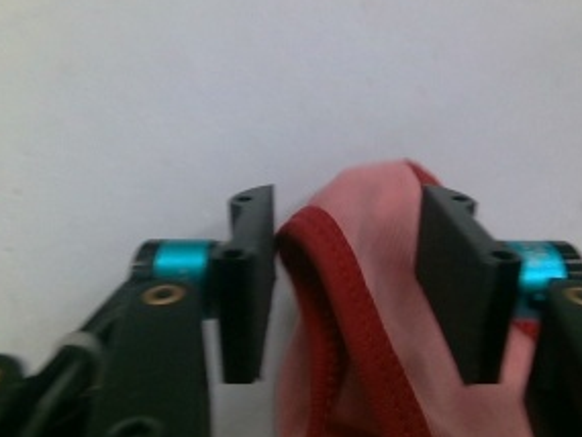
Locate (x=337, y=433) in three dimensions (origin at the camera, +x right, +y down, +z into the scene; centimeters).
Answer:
(0.9, 4.3, 8.8)

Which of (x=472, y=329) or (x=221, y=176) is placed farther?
(x=221, y=176)

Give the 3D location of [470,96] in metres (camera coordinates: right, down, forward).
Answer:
(0.061, -0.041, 0.147)

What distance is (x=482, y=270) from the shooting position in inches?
2.89

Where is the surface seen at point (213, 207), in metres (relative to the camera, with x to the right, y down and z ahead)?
(-0.022, -0.003, 0.128)

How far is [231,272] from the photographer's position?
7.5 cm

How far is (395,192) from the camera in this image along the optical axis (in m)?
0.11

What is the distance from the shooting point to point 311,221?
0.10 meters

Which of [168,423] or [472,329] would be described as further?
[472,329]

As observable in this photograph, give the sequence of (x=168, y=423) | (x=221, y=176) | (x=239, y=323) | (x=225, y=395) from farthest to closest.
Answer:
1. (x=221, y=176)
2. (x=225, y=395)
3. (x=239, y=323)
4. (x=168, y=423)

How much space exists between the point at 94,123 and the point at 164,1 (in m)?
0.06

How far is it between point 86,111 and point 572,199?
154 mm

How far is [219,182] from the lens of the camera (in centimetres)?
13.1

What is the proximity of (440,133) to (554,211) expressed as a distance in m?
0.04

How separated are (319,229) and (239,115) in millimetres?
62

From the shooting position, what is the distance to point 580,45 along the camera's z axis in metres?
0.16

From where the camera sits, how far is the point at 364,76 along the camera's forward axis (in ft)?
0.49

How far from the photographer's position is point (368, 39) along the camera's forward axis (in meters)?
0.16

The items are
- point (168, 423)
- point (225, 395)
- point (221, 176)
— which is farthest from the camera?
point (221, 176)

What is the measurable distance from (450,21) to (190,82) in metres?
0.10

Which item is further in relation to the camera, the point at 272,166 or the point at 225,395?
the point at 272,166

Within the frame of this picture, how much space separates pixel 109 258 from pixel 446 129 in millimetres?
109

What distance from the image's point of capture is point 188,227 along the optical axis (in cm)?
12.5
